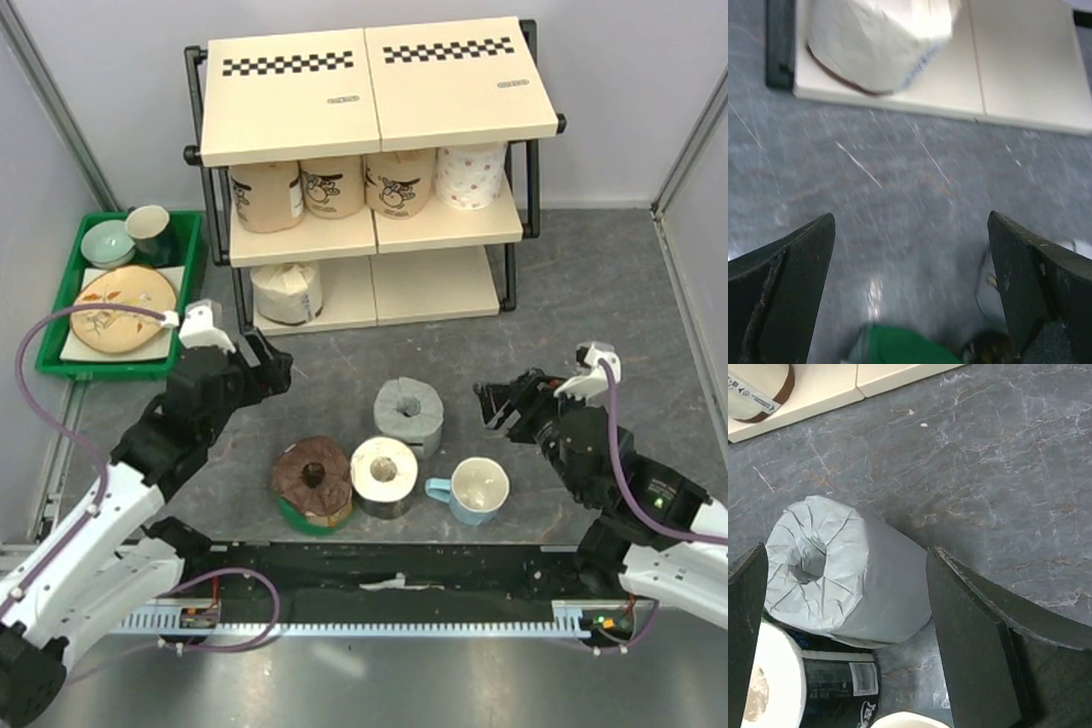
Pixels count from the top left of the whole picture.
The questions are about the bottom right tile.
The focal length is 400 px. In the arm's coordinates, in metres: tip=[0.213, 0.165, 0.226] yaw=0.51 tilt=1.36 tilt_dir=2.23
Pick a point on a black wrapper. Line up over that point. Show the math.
Black wrapper: at (833, 687)
Spot straight below the gripper: (1005, 626)
Error right in the picture ~ -0.113 m
Error up in the picture ~ -0.042 m
Picture right, in the arm's axes = (cos(yaw), sin(yaw)) = (cos(0.51), sin(0.51)) = (0.873, 0.488)
Picture up, in the arm's axes = (-sin(yaw), cos(yaw)) = (-0.488, 0.873)
Move = error right * picture right + error up * picture up = -0.113 * (0.873, 0.488) + (-0.042) * (-0.488, 0.873) = (-0.078, -0.092) m
Target = tip + move = (0.213, 0.165) + (-0.078, -0.092) = (0.135, 0.073) m
Distance to move = sqrt((-0.078)**2 + (-0.092)**2) = 0.121 m
Lined up before moving (within 0.02 m)? 0.121 >= 0.02, so no
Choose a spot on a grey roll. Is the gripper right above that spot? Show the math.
Grey roll: at (848, 582)
Spot straight below the gripper: (1005, 626)
Error right in the picture ~ -0.068 m
Error up in the picture ~ 0.021 m
Picture right, in the arm's axes = (cos(yaw), sin(yaw)) = (cos(0.51), sin(0.51)) = (0.873, 0.488)
Picture up, in the arm's axes = (-sin(yaw), cos(yaw)) = (-0.488, 0.873)
Move = error right * picture right + error up * picture up = -0.068 * (0.873, 0.488) + 0.021 * (-0.488, 0.873) = (-0.070, -0.015) m
Target = tip + move = (0.213, 0.165) + (-0.070, -0.015) = (0.143, 0.150) m
Distance to move = sqrt((-0.070)**2 + (-0.015)**2) = 0.072 m
Lined up (within 0.02 m)? 0.072 >= 0.02, so no
